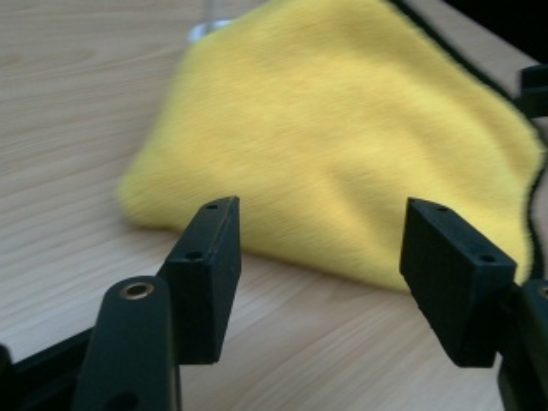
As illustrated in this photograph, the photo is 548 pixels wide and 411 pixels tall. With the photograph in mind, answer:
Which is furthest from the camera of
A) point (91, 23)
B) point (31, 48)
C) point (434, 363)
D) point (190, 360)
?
point (91, 23)

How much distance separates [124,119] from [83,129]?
2.3 centimetres

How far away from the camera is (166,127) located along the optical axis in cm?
16.2

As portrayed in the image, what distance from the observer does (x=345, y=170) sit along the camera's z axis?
168 mm

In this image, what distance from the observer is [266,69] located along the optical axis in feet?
0.559

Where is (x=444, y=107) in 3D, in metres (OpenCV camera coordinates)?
(0.087, -0.050, 0.186)

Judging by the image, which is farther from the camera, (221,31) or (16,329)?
(221,31)

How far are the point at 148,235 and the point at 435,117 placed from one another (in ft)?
0.496

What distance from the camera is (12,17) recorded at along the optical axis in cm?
25.2

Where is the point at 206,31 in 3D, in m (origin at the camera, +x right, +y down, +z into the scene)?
(-0.041, -0.105, 0.224)

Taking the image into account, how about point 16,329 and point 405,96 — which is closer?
point 16,329

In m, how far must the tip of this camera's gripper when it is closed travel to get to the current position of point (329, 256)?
0.060

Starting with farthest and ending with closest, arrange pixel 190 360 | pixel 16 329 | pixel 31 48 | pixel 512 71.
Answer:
pixel 512 71, pixel 31 48, pixel 16 329, pixel 190 360

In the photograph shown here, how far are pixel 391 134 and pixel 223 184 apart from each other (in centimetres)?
8.4

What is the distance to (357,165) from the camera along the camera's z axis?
17.0cm

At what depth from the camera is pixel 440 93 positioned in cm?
18.8

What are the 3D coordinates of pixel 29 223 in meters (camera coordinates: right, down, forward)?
(-0.105, 0.008, 0.162)

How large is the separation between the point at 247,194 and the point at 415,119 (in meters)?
0.092

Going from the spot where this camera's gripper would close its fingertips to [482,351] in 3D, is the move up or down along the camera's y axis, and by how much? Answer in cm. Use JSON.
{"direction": "down", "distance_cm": 2.3}

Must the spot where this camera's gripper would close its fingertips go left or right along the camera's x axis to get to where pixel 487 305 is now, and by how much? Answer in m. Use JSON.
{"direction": "right", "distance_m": 0.027}

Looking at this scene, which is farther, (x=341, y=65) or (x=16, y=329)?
(x=341, y=65)

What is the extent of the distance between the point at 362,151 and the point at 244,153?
5.5cm

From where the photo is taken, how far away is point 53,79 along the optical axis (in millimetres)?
223

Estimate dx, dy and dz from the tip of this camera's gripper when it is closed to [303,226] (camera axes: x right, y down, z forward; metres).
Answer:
(-0.001, 0.003, 0.052)

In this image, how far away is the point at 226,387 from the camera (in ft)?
0.458

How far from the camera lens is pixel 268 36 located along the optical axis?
0.172 m

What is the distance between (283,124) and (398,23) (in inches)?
3.09
